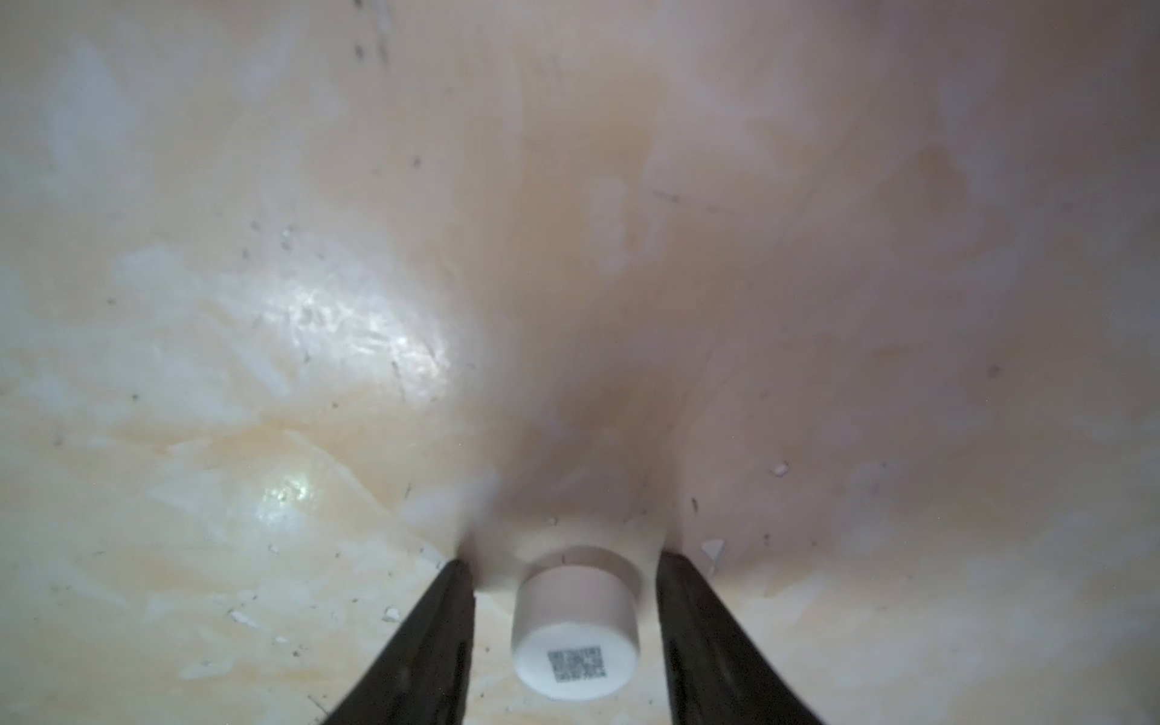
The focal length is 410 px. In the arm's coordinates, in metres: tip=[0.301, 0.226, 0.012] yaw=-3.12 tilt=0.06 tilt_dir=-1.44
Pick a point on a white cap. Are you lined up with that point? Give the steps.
White cap: pixel (575, 628)
Going straight down, the gripper lands at: (568, 580)
Offset right in the image ≈ 0.002 m
Offset up in the image ≈ 0.002 m
Image right, in the arm's axes = (cos(yaw), sin(yaw)) = (cos(-3.12), sin(-3.12)) = (-1.000, -0.022)
Image up, in the arm's axes = (-sin(yaw), cos(yaw)) = (0.022, -1.000)
Move = offset right * image right + offset up * image up = 0.002 * (-1.000, -0.022) + 0.002 * (0.022, -1.000) = (-0.002, -0.002) m
Target = tip + move = (0.301, 0.226) + (-0.002, -0.002) = (0.299, 0.224) m
Length of the move = sqrt((-0.002)^2 + (-0.002)^2) = 0.003 m
Lined up (within 0.02 m)? 0.003 < 0.02, so yes
